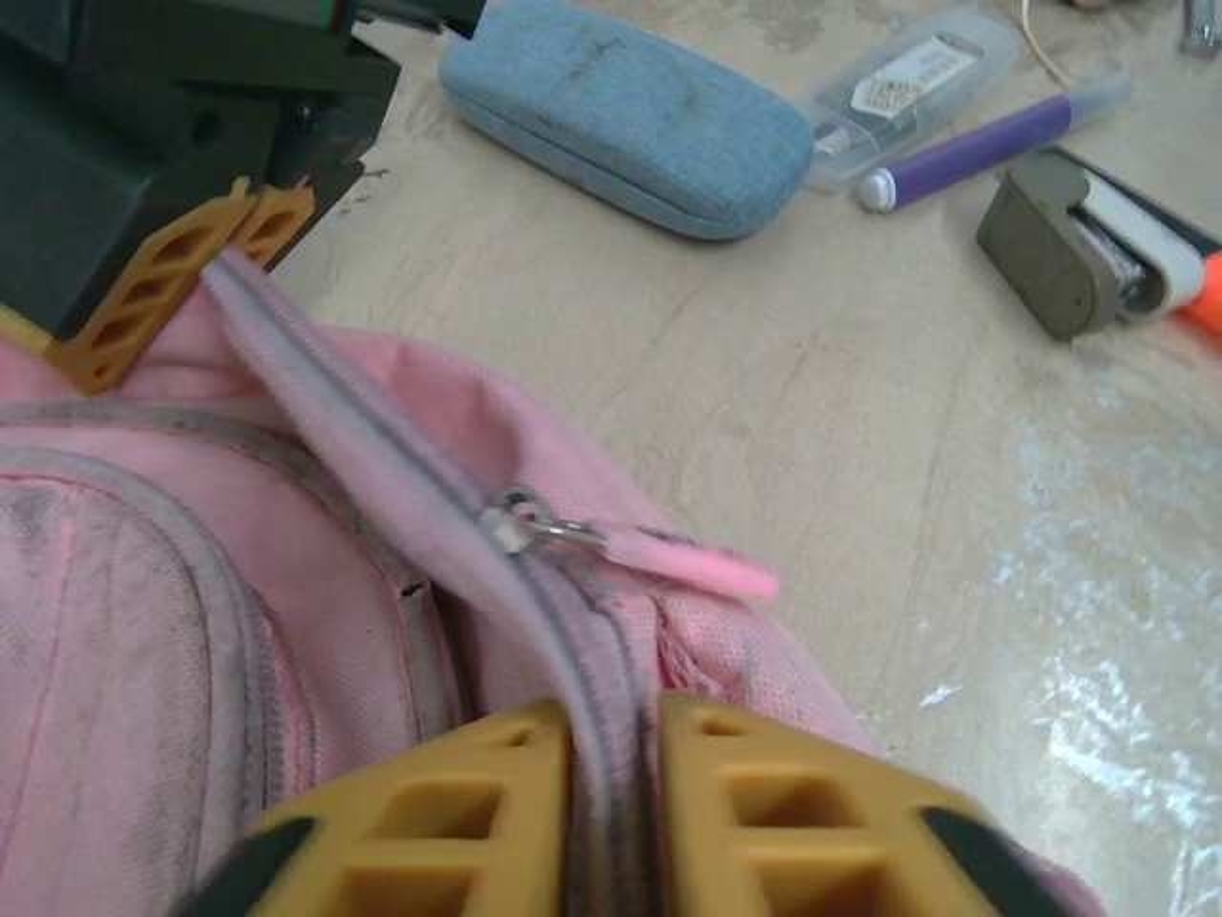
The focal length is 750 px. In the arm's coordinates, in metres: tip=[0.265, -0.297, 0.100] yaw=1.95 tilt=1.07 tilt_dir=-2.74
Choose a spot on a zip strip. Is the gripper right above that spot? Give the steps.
Zip strip: pixel (350, 421)
Going straight down, the gripper lands at: (609, 725)
Gap right in the image ≈ -0.037 m
Gap up in the image ≈ 0.040 m
Image right, in the arm's axes = (cos(yaw), sin(yaw)) = (cos(1.95), sin(1.95)) = (-0.370, 0.929)
Image up, in the arm's axes = (-sin(yaw), cos(yaw)) = (-0.929, -0.370)
Move = gap right * image right + gap up * image up = -0.037 * (-0.370, 0.929) + 0.040 * (-0.929, -0.370) = (-0.023, -0.049) m
Goal = tip + move = (0.265, -0.297) + (-0.023, -0.049) = (0.242, -0.346) m
Length of the move = sqrt((-0.023)^2 + (-0.049)^2) = 0.054 m
Lined up (within 0.02 m)? 0.054 >= 0.02, so no
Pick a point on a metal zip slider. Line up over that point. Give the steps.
Metal zip slider: pixel (520, 516)
Going straight down, the gripper lands at: (609, 725)
Gap right in the image ≈ -0.012 m
Gap up in the image ≈ 0.025 m
Image right, in the arm's axes = (cos(yaw), sin(yaw)) = (cos(1.95), sin(1.95)) = (-0.370, 0.929)
Image up, in the arm's axes = (-sin(yaw), cos(yaw)) = (-0.929, -0.370)
Move = gap right * image right + gap up * image up = -0.012 * (-0.370, 0.929) + 0.025 * (-0.929, -0.370) = (-0.019, -0.020) m
Goal = tip + move = (0.265, -0.297) + (-0.019, -0.020) = (0.246, -0.317) m
Length of the move = sqrt((-0.019)^2 + (-0.020)^2) = 0.028 m
Lined up to begin with (within 0.02 m)? 0.028 >= 0.02, so no
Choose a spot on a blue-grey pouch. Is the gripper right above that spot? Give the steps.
Blue-grey pouch: pixel (669, 134)
Going straight down, the gripper lands at: (609, 725)
Gap right in the image ≈ 0.018 m
Gap up in the image ≈ 0.208 m
Image right, in the arm's axes = (cos(yaw), sin(yaw)) = (cos(1.95), sin(1.95)) = (-0.370, 0.929)
Image up, in the arm's axes = (-sin(yaw), cos(yaw)) = (-0.929, -0.370)
Move = gap right * image right + gap up * image up = 0.018 * (-0.370, 0.929) + 0.208 * (-0.929, -0.370) = (-0.200, -0.060) m
Goal = tip + move = (0.265, -0.297) + (-0.200, -0.060) = (0.065, -0.357) m
Length of the move = sqrt((-0.200)^2 + (-0.060)^2) = 0.209 m
Lined up (within 0.02 m)? 0.209 >= 0.02, so no
